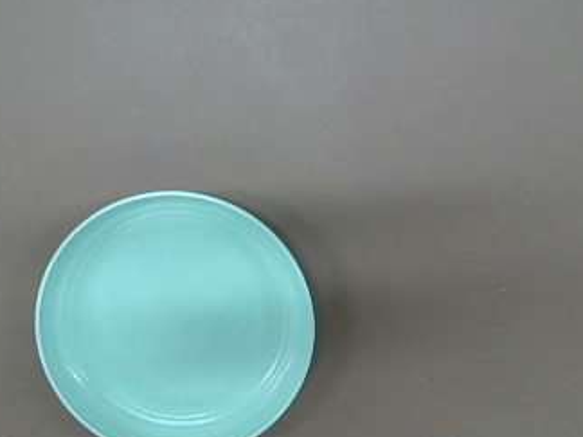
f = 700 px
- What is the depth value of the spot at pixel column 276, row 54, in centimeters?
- Roughly 49.1 centimeters.
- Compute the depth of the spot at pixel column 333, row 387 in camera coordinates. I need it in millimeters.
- Roughly 529 millimeters.
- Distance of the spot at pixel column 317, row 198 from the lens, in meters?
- Roughly 0.508 meters.
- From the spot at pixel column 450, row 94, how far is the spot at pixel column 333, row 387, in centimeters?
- Roughly 23.3 centimeters.
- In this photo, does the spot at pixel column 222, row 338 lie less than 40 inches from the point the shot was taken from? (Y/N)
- Y.
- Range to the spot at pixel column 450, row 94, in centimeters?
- Roughly 49.9 centimeters.
